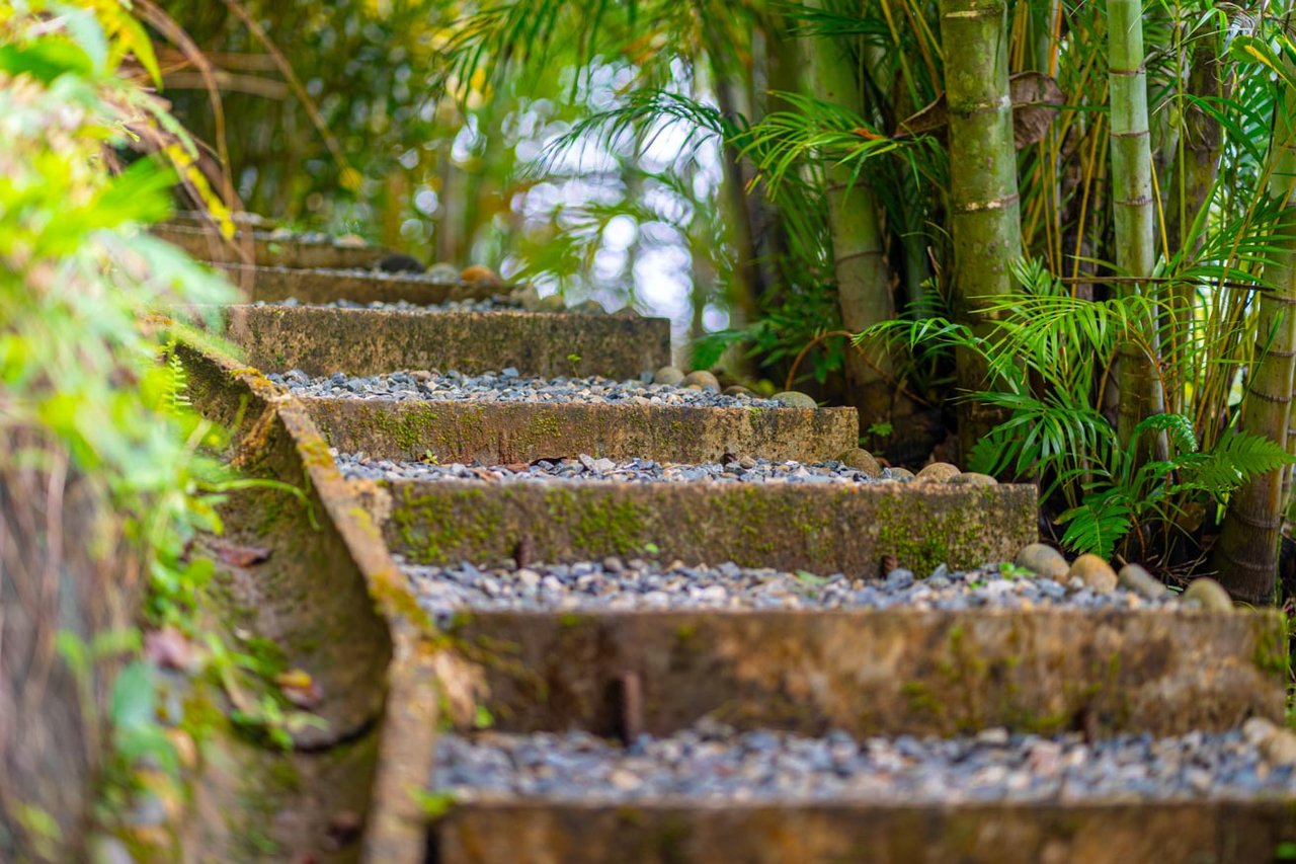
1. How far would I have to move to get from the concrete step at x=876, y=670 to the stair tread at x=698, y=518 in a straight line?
around 0.42 meters
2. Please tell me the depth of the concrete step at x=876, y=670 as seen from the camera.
around 2.22 meters
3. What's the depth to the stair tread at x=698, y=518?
around 2.55 meters
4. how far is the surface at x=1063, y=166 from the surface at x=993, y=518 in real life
around 0.90 meters
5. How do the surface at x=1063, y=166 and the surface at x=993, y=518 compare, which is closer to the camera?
the surface at x=993, y=518
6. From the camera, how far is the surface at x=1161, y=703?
around 2.26 meters
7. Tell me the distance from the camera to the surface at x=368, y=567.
around 2.26 meters
